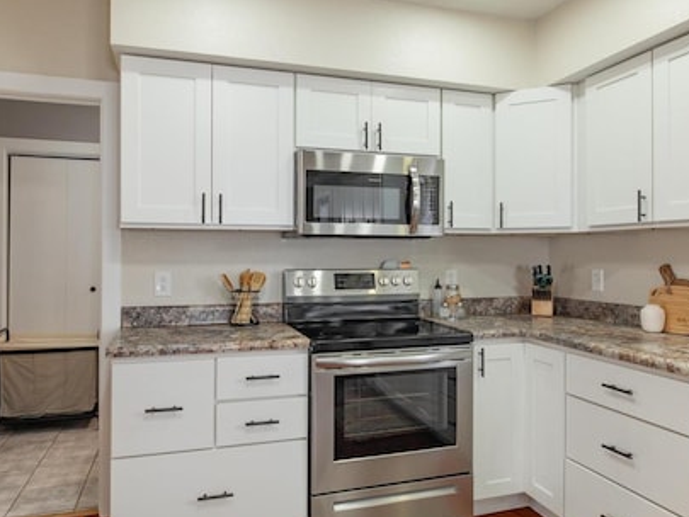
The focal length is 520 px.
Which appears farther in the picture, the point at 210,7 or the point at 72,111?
the point at 72,111

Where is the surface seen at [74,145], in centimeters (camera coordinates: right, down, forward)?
(-212, -89, 409)

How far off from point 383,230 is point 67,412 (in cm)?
284

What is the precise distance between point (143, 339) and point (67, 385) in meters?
2.04

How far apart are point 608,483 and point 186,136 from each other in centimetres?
233

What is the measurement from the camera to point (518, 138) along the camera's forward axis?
2.82 m

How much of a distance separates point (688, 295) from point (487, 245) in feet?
3.61

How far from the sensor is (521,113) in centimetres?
280

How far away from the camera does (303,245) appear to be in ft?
9.39

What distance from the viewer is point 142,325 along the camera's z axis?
261 cm

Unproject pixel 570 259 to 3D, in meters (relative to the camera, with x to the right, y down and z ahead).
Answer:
(1.37, 0.00, 3.14)

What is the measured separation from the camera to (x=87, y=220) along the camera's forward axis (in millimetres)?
4194

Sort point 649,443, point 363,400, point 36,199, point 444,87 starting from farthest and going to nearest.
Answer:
1. point 36,199
2. point 444,87
3. point 363,400
4. point 649,443

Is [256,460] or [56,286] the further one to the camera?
[56,286]

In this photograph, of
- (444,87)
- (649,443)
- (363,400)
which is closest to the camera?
(649,443)

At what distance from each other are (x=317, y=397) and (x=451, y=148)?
4.88 ft

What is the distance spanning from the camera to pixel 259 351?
219 cm

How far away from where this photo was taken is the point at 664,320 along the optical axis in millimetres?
2444

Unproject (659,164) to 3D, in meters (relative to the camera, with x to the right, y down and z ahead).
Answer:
(1.36, -0.41, 2.24)

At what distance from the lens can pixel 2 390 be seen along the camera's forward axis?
372 cm

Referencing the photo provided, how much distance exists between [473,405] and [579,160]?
4.52ft

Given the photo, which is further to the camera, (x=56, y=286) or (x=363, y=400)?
(x=56, y=286)

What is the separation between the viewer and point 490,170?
288cm
